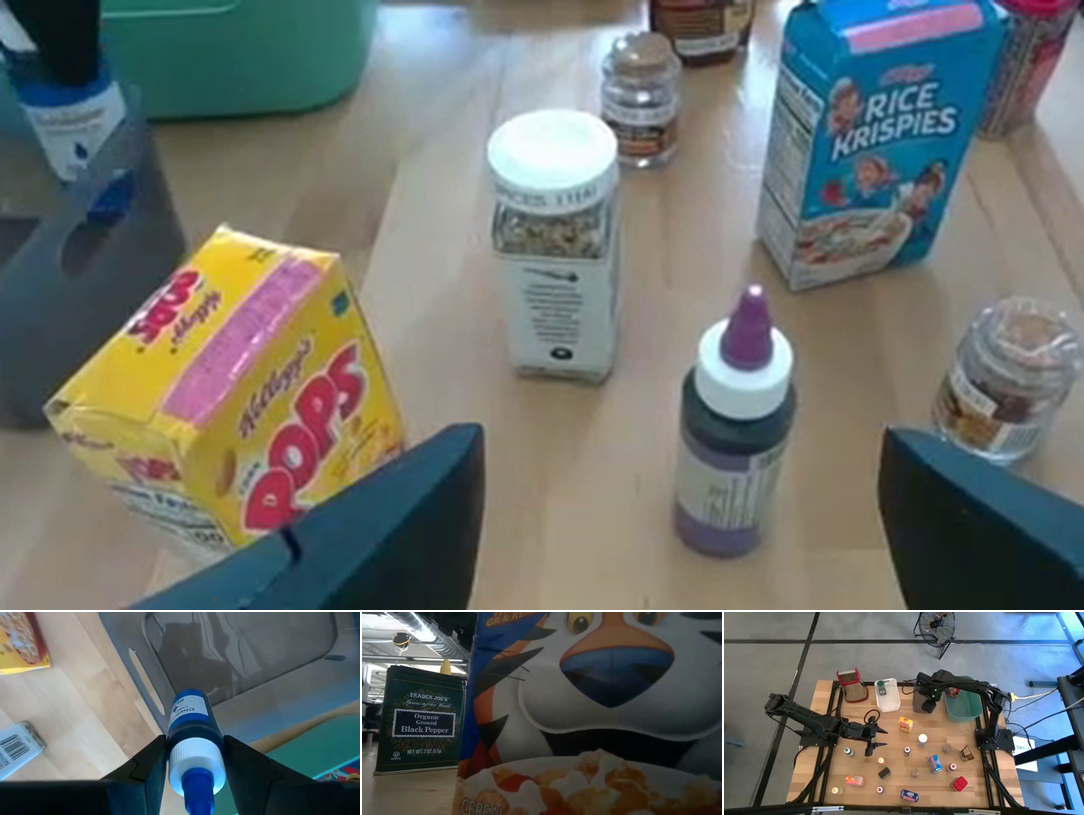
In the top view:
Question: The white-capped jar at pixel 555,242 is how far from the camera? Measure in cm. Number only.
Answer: 30.1

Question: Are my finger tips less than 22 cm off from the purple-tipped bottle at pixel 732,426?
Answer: yes

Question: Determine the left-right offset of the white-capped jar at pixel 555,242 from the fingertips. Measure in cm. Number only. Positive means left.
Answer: 2.7

